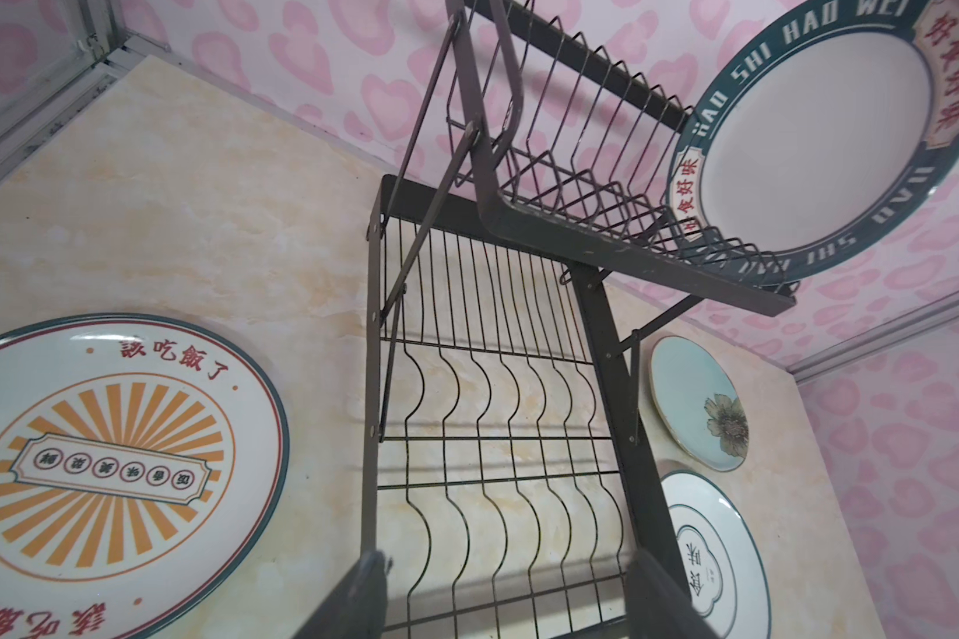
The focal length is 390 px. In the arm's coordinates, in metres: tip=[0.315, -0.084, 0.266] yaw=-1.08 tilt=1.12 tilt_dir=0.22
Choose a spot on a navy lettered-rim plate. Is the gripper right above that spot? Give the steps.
Navy lettered-rim plate: at (938, 30)
Where the gripper would land: (331, 603)
Error right in the picture: about 0.218 m
Error up in the picture: about 0.263 m
Picture right, in the arm's axes = (cos(yaw), sin(yaw)) = (cos(-1.08), sin(-1.08)) = (0.471, -0.882)
Picture up, in the arm's axes = (-sin(yaw), cos(yaw)) = (0.882, 0.471)
Move = error right * picture right + error up * picture up = 0.218 * (0.471, -0.882) + 0.263 * (0.882, 0.471) = (0.335, -0.068) m
Target = tip + move = (0.315, -0.084) + (0.335, -0.068) = (0.650, -0.152) m
Length of the move = sqrt(0.335^2 + (-0.068)^2) = 0.342 m
Lined up (within 0.02 m)? 0.342 >= 0.02, so no
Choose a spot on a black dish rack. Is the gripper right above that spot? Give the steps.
Black dish rack: at (507, 445)
Where the gripper would land: (331, 603)
Error right in the picture: about 0.140 m
Error up in the picture: about 0.133 m
Picture right, in the arm's axes = (cos(yaw), sin(yaw)) = (cos(-1.08), sin(-1.08)) = (0.471, -0.882)
Picture up, in the arm's axes = (-sin(yaw), cos(yaw)) = (0.882, 0.471)
Move = error right * picture right + error up * picture up = 0.140 * (0.471, -0.882) + 0.133 * (0.882, 0.471) = (0.183, -0.061) m
Target = tip + move = (0.315, -0.084) + (0.183, -0.061) = (0.498, -0.145) m
Length of the move = sqrt(0.183^2 + (-0.061)^2) = 0.193 m
Lined up (within 0.02 m)? 0.193 >= 0.02, so no
